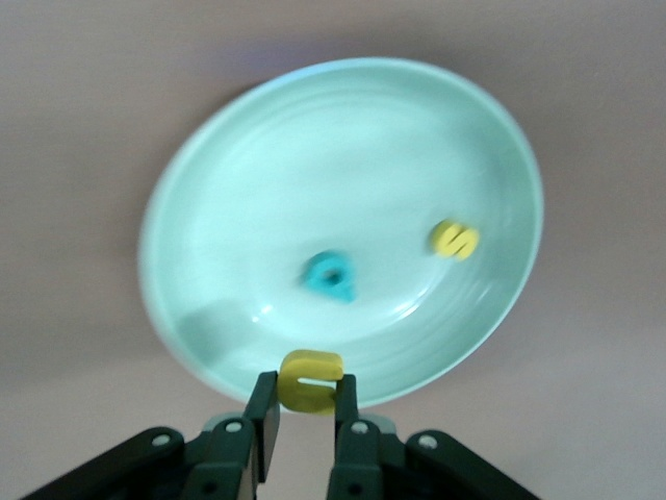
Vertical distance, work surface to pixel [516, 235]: 2cm
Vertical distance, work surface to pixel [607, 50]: 0cm
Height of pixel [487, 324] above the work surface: 2cm
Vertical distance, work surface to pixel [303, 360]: 8cm
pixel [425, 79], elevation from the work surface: 2cm
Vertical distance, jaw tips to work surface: 8cm
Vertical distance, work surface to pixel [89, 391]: 0cm
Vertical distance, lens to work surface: 19cm
